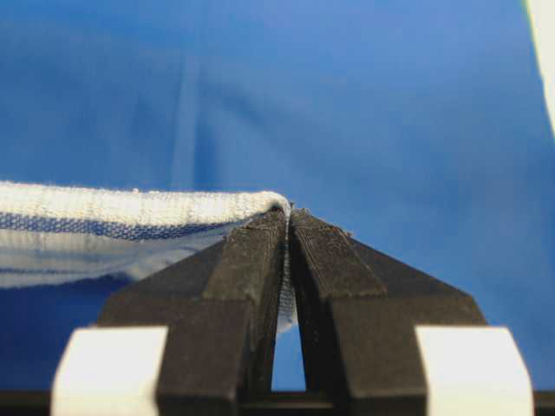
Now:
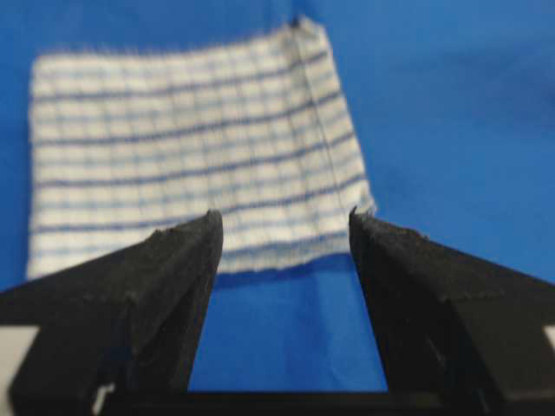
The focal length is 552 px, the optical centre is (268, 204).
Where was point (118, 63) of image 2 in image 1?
out of view
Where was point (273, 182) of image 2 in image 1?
out of view
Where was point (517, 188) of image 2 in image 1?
out of view
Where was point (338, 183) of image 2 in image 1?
out of view
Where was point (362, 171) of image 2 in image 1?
out of view
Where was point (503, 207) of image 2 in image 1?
out of view
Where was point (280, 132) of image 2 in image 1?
out of view
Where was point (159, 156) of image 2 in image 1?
out of view
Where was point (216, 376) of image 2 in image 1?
out of view
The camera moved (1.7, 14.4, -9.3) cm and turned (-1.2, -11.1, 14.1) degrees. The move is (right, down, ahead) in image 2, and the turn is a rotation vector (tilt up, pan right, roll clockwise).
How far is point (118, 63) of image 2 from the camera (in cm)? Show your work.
Match in image 1: out of view, so can't triangulate
Depth by eye ≈ 34.9 cm
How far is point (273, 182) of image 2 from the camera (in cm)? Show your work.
Match in image 1: out of view, so can't triangulate
Depth by eye ≈ 32.3 cm
